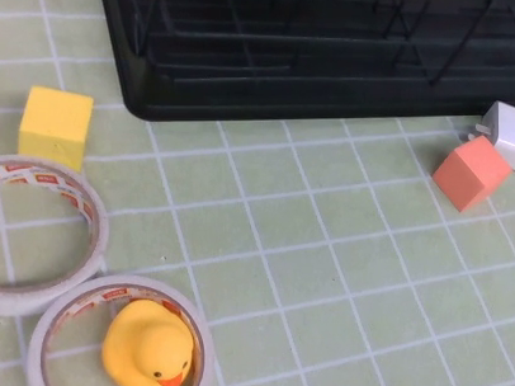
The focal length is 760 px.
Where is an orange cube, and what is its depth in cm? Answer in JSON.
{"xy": [475, 169], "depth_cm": 55.3}
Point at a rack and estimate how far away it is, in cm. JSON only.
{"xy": [387, 23], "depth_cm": 64.8}
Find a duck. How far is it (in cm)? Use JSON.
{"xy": [147, 346], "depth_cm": 39.1}
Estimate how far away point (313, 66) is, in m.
0.562
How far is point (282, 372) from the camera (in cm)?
44.9
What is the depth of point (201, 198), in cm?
49.6
